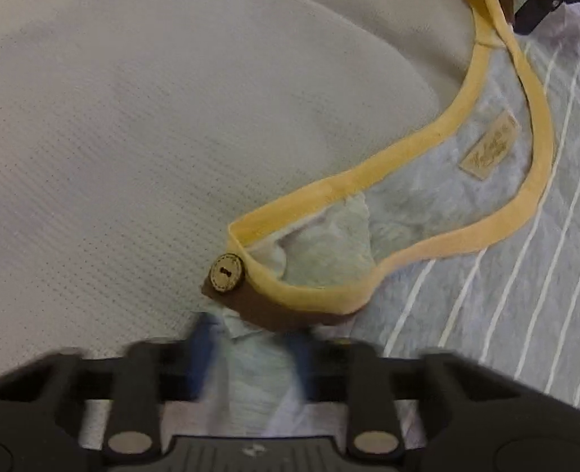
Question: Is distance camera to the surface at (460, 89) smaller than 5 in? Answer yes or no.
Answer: no

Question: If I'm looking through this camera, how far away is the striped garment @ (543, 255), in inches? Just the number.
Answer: 6.8

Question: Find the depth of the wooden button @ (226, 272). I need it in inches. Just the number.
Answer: 6.0

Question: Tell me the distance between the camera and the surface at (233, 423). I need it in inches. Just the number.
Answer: 5.6

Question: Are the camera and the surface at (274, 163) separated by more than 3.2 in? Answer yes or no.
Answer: yes

